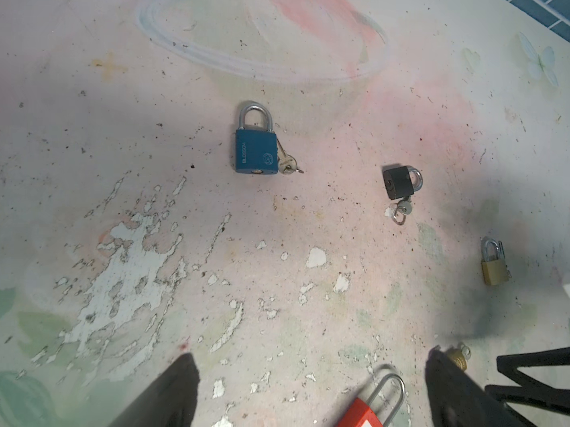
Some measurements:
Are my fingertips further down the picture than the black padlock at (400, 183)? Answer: Yes.
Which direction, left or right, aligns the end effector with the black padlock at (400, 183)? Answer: Right.
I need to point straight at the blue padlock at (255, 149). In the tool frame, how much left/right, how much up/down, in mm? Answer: 45 mm left and 24 mm up.
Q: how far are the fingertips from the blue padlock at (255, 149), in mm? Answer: Roughly 183 mm.
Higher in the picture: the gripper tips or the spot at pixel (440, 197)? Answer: The spot at pixel (440, 197).
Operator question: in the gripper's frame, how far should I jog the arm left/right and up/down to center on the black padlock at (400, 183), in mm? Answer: 105 mm right and 24 mm down.
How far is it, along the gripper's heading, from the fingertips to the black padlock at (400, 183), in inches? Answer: Roughly 8.5 in.
